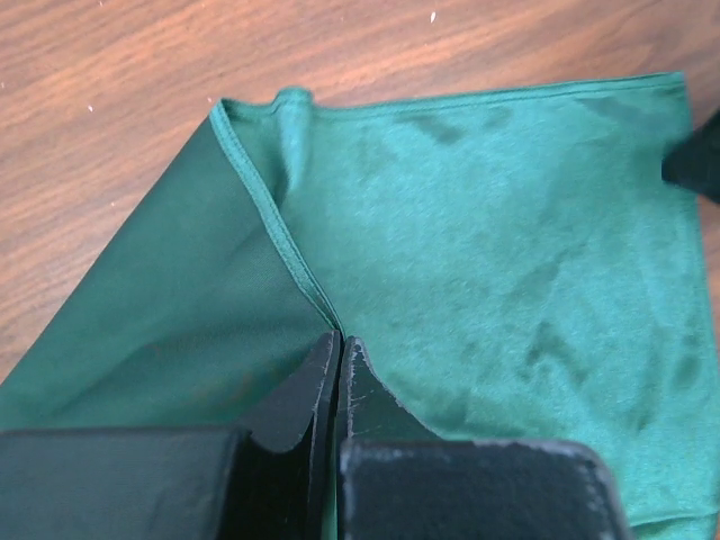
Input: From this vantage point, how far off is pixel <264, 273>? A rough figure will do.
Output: Roughly 19 centimeters.
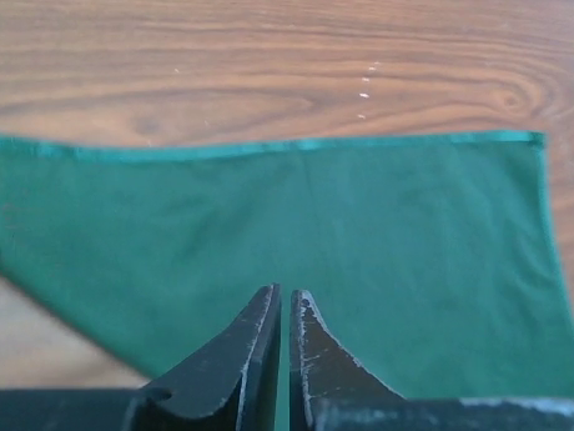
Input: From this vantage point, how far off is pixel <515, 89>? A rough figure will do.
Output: Roughly 46 centimeters.
